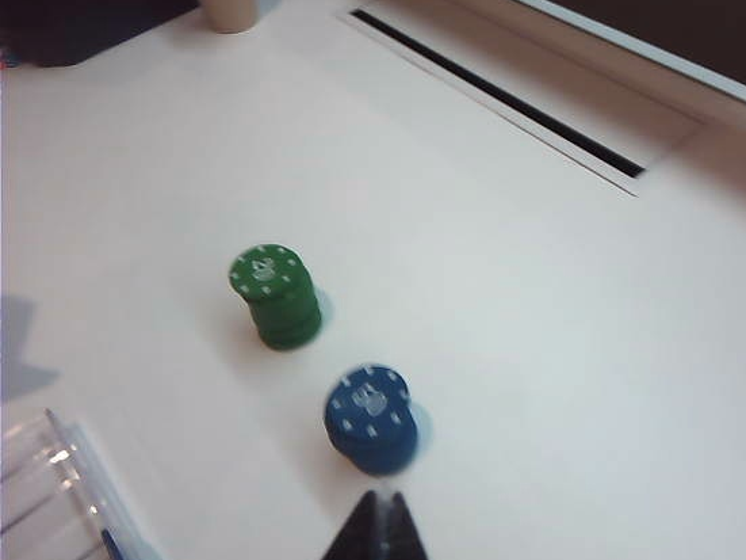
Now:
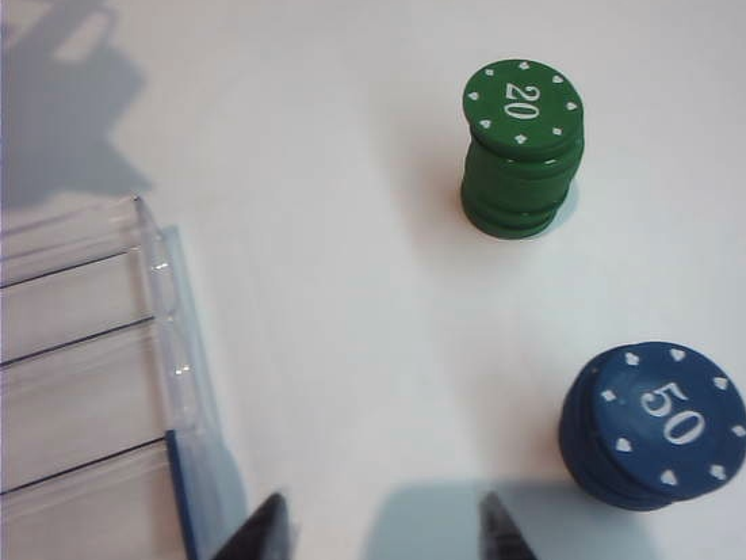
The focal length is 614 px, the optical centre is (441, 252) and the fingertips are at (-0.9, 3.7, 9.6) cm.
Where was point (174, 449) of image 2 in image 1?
[111, 541]
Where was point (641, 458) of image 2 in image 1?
[358, 429]
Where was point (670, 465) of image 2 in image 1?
[372, 425]
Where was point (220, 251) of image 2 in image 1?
[109, 426]
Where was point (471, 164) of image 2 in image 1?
[255, 314]
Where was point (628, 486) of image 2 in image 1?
[359, 446]
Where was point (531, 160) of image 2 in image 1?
[278, 298]
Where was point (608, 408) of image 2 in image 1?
[338, 412]
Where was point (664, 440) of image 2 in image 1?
[368, 415]
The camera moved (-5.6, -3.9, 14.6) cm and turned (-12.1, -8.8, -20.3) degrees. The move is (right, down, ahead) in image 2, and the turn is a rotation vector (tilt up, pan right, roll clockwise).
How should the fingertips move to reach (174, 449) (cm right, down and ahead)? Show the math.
Same point in image 1: (111, 541)
Lens distortion: small
With the camera's turn undone = (111, 541) rotated by (12.1, 8.8, 20.3) degrees = (189, 285)
Shift in y = 285 − 449 = -164 px
Pixels from centre = 285 − 252 = 33 px
Depth = (focal length × move down − pixels from centre × move ahead) ÷ shift = (614 × (-3.9) − 33 × 14.6) ÷ (-164) = (-2394.6 − 481.8) ÷ (-164) = -2876.4 ÷ (-164) = 17.5 cm
Right of the camera = (x − centre x) × depth ÷ focal length = (174 − 441) × 17.5 ÷ 614 = -7.6 cm
Down from the camera = (y − centre y) × depth ÷ focal length = (449 − 252) × 17.5 ÷ 614 = 5.6 cm
Offset = (right, down, depth) − fingertips = (-7.6, 5.6, 17.5) − (-0.9, 3.7, 9.6) = (-6.7, 1.9, 7.9) cm
If I closed now, would that point be between the fingertips? no
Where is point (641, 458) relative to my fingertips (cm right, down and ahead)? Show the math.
Same point in image 1: (358, 429)
Lens distortion: small
With the camera's turn undone = (358, 429) rotated by (12.1, 8.8, 20.3) degrees = (421, 274)
Shift in x = 421 − 641 = -220 px
Pixels from centre = 421 − 441 = -20 px
Depth = (focal length × move right − pixels from centre × move ahead) ÷ shift = (614 × (-5.6) − (-20) × 14.6) ÷ (-220) = (-3438.4 − (-292)) ÷ (-220) = -3146.4 ÷ (-220) = 14.3 cm
Right of the camera = (x − centre x) × depth ÷ focal length = (641 − 441) × 14.3 ÷ 614 = 4.7 cm
Down from the camera = (y − centre y) × depth ÷ focal length = (458 − 252) × 14.3 ÷ 614 = 4.8 cm
Offset = (right, down, depth) − fingertips = (4.7, 4.8, 14.3) − (-0.9, 3.7, 9.6) = (5.6, 1.1, 4.7) cm
If I closed now, would that point be between the fingertips? no
